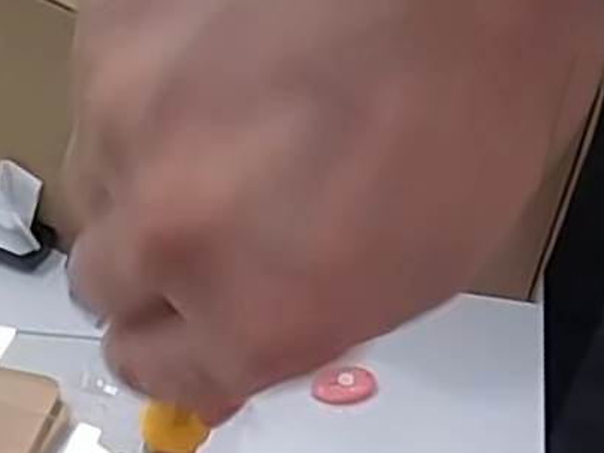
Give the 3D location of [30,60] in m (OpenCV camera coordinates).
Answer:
(-0.218, -0.133, 0.768)

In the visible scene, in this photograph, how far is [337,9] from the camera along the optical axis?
14.7 centimetres

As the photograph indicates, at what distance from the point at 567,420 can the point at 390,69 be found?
165.8 centimetres

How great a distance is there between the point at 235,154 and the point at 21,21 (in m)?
0.66

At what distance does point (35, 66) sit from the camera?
768 mm

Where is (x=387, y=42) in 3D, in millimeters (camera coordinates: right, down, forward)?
(13, -28, 147)

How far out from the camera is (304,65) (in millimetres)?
146

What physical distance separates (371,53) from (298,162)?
0.065 ft

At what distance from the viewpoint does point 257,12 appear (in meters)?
0.15

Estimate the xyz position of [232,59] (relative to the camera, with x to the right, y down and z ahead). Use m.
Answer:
(-0.011, -0.025, 0.147)

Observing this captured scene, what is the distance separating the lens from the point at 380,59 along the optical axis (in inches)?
5.77

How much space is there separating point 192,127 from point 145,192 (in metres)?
0.01

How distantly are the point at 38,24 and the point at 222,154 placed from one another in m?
0.65

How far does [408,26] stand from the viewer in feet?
0.48

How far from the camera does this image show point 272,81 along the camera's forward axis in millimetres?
146

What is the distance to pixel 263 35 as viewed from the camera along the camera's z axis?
0.15 m

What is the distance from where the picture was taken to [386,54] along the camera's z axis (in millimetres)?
147
